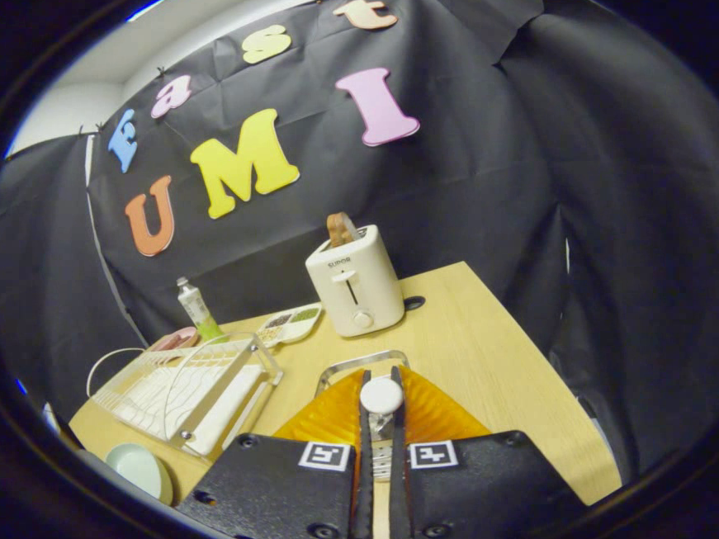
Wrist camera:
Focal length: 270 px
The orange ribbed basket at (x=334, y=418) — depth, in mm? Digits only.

94

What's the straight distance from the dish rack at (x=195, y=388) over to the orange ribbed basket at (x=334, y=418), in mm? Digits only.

422

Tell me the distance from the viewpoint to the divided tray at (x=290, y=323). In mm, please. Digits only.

563

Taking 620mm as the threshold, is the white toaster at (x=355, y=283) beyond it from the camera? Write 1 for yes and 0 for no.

0

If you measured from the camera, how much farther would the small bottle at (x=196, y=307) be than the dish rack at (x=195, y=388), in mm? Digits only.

209

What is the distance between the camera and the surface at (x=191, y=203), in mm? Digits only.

743

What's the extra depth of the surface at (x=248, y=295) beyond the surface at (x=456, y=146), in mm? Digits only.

199

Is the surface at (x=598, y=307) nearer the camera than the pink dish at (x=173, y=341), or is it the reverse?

surface at (x=598, y=307)

